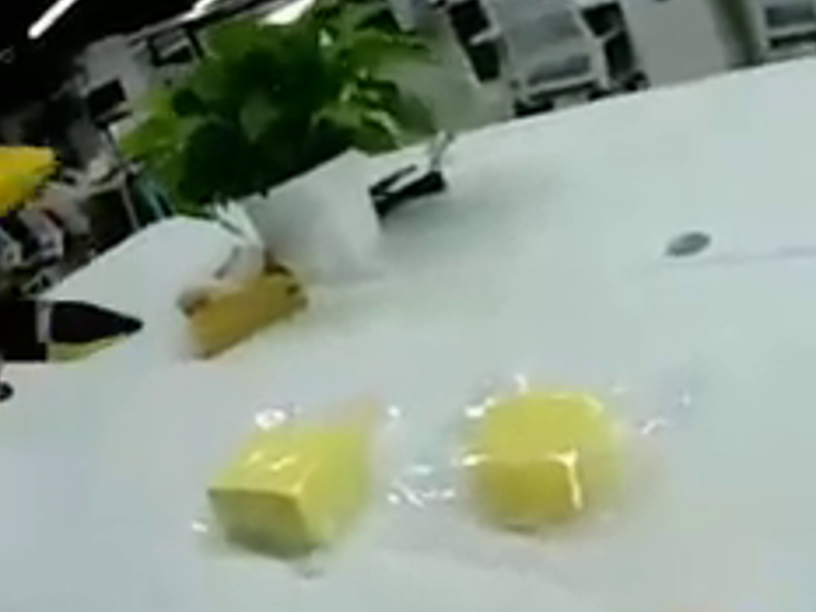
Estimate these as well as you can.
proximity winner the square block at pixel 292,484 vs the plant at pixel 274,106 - the square block
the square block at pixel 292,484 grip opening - 10.1 cm
